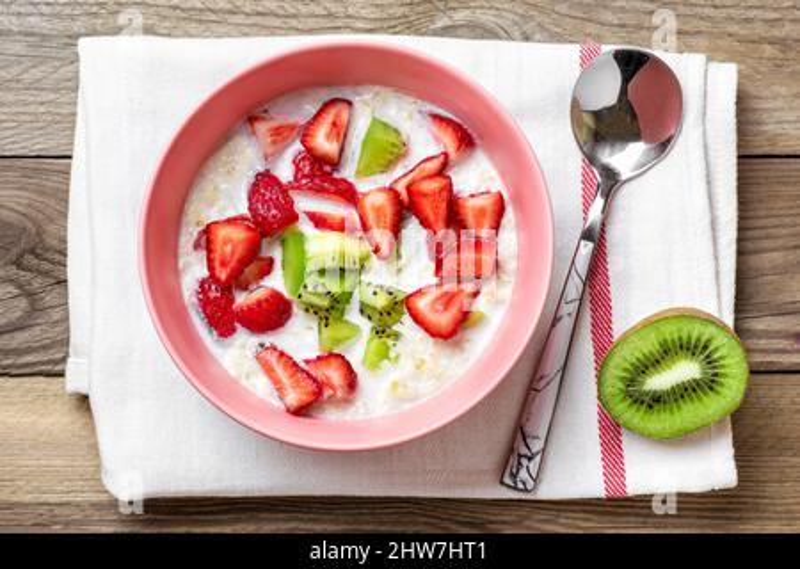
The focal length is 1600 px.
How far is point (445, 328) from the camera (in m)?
0.61
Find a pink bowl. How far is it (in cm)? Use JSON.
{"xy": [342, 73], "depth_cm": 62.8}
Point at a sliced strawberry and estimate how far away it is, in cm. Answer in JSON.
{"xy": [381, 219], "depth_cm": 61.8}
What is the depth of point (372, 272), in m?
0.62
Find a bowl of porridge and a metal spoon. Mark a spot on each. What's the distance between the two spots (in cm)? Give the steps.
Bowl of porridge: at (347, 244), depth: about 62.0 cm
Metal spoon: at (616, 153), depth: about 64.7 cm
Gap across the image: about 11.4 cm
Depth gap = 64.7 - 62.0 = 2.7 cm
Total distance = sqrt(gap across the image^2 + depth gap^2) = sqrt(11.4^2 + 2.7^2) = 11.7 cm
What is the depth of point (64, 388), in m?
0.66
